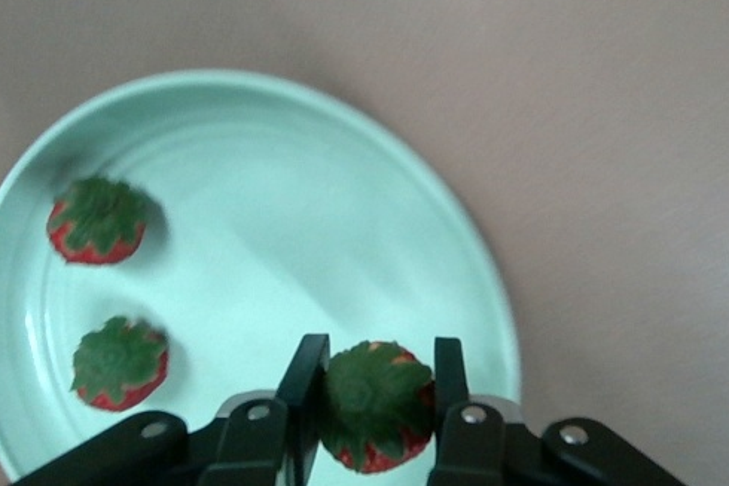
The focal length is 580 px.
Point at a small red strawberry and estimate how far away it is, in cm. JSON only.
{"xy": [119, 361], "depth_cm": 20.2}
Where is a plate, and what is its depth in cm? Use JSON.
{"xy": [301, 220], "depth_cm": 20.7}
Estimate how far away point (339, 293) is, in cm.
20.8
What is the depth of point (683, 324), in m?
0.20
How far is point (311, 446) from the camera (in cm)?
13.6
